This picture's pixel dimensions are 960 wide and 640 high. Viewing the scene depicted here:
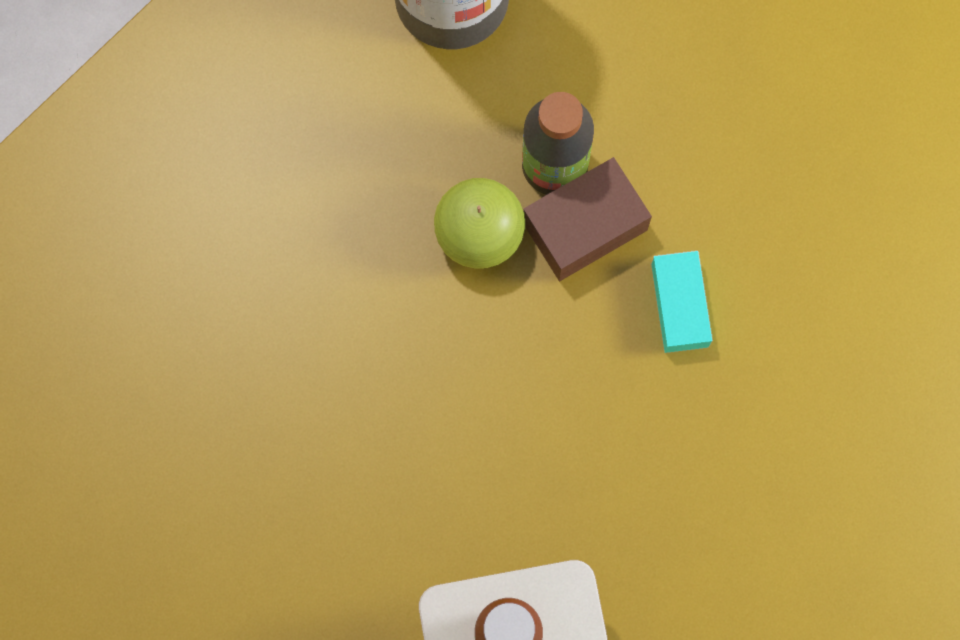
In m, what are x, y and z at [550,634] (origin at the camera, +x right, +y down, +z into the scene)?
(0.047, 0.209, 1.164)

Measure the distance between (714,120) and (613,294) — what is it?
156 mm

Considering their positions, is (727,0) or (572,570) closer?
(572,570)

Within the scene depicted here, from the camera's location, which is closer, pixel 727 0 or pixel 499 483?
pixel 499 483

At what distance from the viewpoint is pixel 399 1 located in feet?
4.28

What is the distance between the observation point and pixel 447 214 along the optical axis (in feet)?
4.11

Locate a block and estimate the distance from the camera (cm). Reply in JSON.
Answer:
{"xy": [681, 302], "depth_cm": 126.9}

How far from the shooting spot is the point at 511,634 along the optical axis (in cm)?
104.1

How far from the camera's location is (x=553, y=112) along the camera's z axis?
1.21 metres

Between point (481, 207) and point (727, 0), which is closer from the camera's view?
point (481, 207)

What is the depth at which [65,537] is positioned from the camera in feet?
4.12

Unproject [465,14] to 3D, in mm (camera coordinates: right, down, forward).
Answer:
(-11, -222, 1276)

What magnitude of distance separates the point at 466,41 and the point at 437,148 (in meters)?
0.09

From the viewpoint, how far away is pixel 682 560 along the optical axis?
124.9 centimetres

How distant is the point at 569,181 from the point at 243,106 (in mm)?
256

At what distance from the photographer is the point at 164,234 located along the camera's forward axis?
4.286 ft

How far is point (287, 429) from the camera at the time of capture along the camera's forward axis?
1272 millimetres

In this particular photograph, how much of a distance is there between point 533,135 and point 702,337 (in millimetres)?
191
